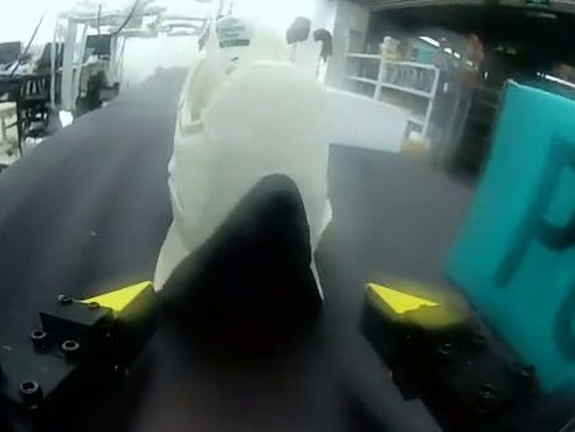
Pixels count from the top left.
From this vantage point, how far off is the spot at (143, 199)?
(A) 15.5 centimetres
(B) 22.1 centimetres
B
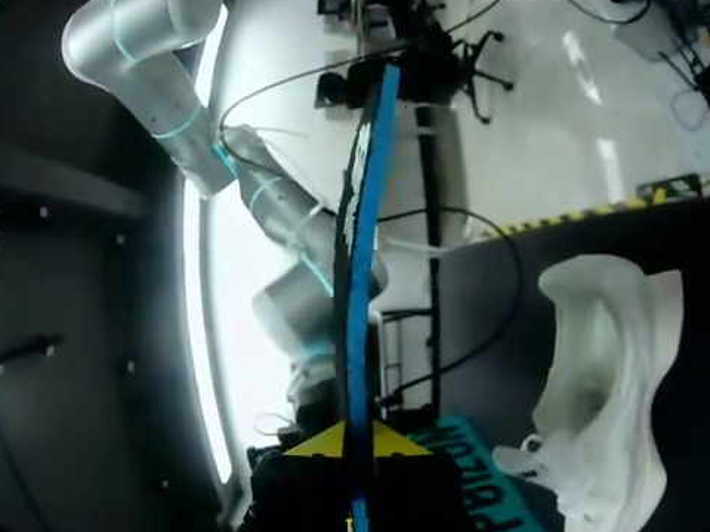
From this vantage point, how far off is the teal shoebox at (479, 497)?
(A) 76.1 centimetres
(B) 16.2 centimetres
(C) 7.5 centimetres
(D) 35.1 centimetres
D
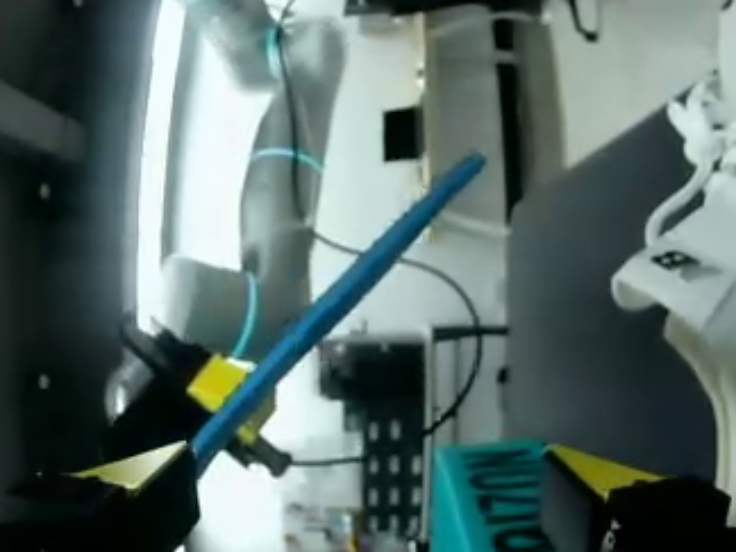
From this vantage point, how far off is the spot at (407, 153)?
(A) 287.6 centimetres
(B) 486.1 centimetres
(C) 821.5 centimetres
A
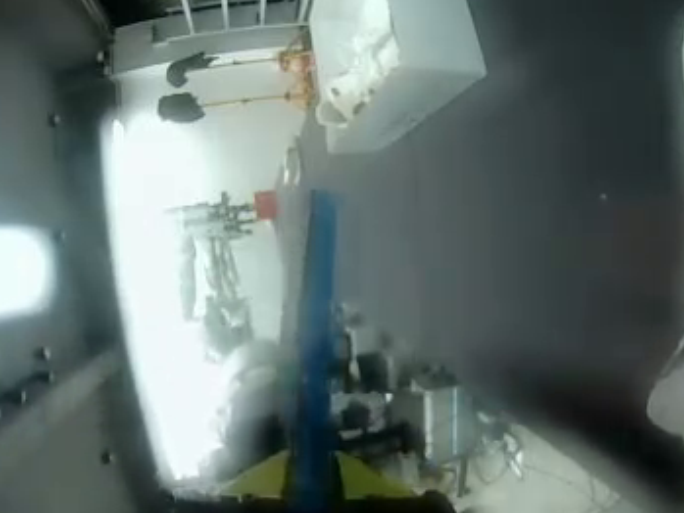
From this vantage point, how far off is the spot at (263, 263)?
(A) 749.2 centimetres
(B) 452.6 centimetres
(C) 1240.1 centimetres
B
